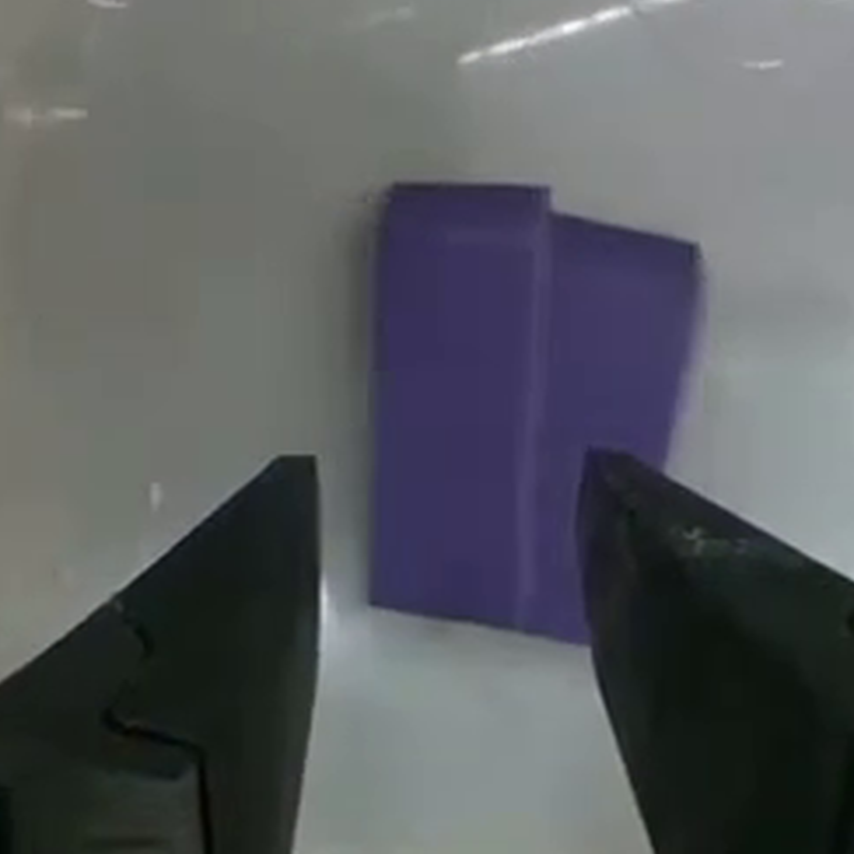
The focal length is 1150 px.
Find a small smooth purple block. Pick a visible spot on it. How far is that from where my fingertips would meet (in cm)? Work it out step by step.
Where the fingertips would meet: at (472, 514), depth: about 10.9 cm
Small smooth purple block: at (463, 246), depth: about 12.3 cm
Forward = object depth - fingertip depth = 12.3 - 10.9 = 1.4 cm
Right of the fingertips: about 0.0 cm
Down from the fingertips: about -2.6 cm
Total distance = sqrt(forward^2 + right^2 + down^2) = sqrt(1.4^2 + 0.0^2 + (-2.6)^2) = 3.0 cm
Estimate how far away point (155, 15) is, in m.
0.130
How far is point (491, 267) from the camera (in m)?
0.123
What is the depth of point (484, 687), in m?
0.142
